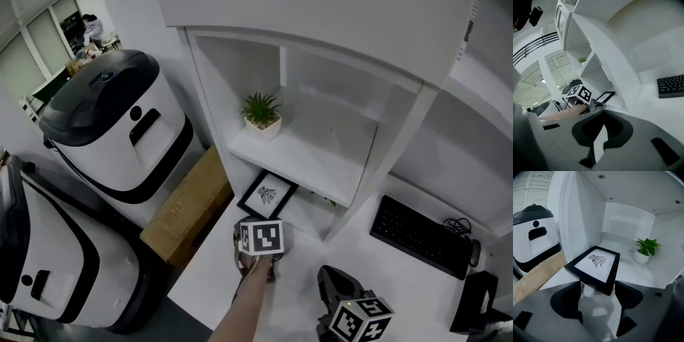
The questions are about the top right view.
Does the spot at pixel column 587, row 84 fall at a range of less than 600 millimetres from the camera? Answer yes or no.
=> yes
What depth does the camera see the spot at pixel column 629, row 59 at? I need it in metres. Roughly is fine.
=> approx. 0.22 metres
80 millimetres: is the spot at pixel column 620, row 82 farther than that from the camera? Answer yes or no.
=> yes
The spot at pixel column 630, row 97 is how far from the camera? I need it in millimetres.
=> approx. 175 millimetres
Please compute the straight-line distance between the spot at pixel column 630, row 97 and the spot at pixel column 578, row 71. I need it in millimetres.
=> approx. 359 millimetres
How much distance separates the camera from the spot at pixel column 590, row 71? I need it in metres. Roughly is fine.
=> approx. 0.40 metres
